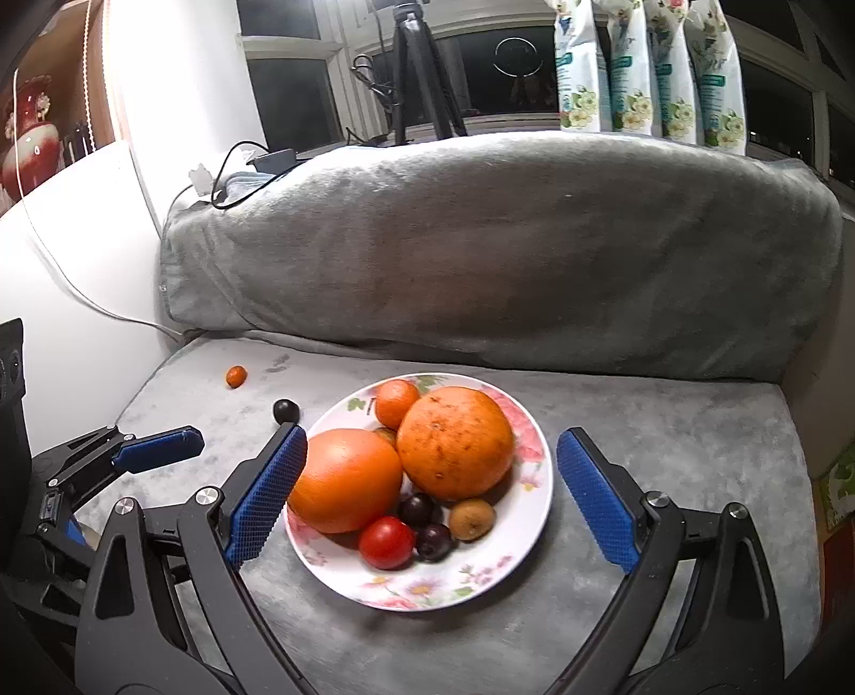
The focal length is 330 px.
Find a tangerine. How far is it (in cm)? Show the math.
Pixel: (396, 404)
Edge pixels: (378, 420), (407, 380)
Size in the image = √((407 - 378)² + (420 - 380)²) = 49 px
Physical size ≈ 3.7 cm
Depth = focal length × physical size / size in the image = 330 × 3.7 / 49 = 24.9 cm
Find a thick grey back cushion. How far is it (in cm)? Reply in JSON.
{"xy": [508, 241], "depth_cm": 22.3}
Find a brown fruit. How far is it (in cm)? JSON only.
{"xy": [472, 519], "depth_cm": 16.7}
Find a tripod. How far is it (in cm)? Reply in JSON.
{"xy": [422, 75], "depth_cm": 25.6}
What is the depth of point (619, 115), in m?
0.271
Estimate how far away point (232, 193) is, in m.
0.302
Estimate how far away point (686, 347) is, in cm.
21.3
